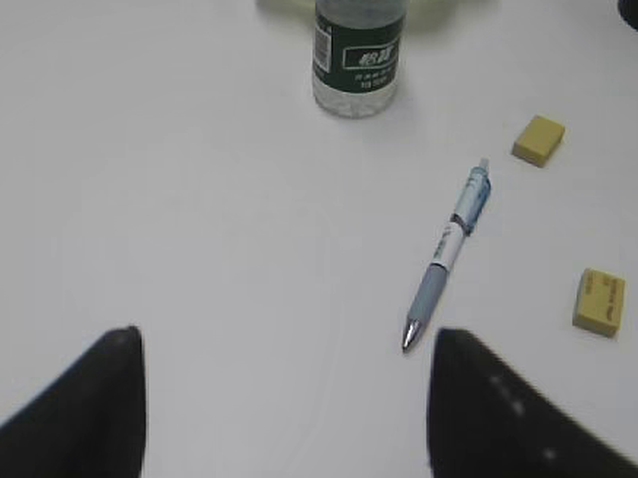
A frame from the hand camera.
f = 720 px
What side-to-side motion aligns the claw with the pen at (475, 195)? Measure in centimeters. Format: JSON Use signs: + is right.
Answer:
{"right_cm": 12.3}
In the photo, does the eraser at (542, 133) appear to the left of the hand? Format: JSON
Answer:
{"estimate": false}
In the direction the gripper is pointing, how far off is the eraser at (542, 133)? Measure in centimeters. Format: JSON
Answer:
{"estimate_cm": 35.2}
